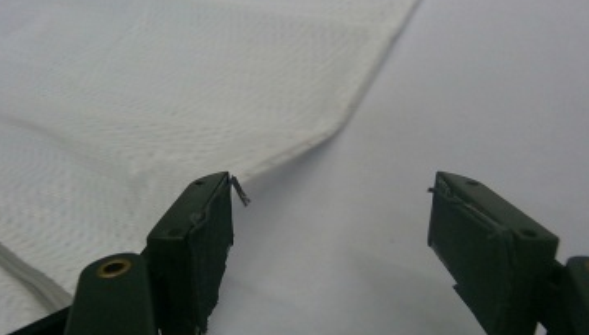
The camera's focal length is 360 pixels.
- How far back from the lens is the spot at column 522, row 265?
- From the viewpoint of this photo, the spot at column 522, row 265 is 6.6 centimeters away.
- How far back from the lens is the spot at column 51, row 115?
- From the viewpoint of this photo, the spot at column 51, row 115 is 23.8 centimeters away.
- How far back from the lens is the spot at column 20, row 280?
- From the viewpoint of this photo, the spot at column 20, row 280 is 17.3 centimeters away.
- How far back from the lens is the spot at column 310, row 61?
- From the viewpoint of this photo, the spot at column 310, row 61 is 21.9 centimeters away.
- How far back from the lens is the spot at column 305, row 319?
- From the viewpoint of this photo, the spot at column 305, row 319 is 14.0 centimeters away.
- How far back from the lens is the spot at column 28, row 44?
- From the viewpoint of this photo, the spot at column 28, row 44 is 29.5 centimeters away.
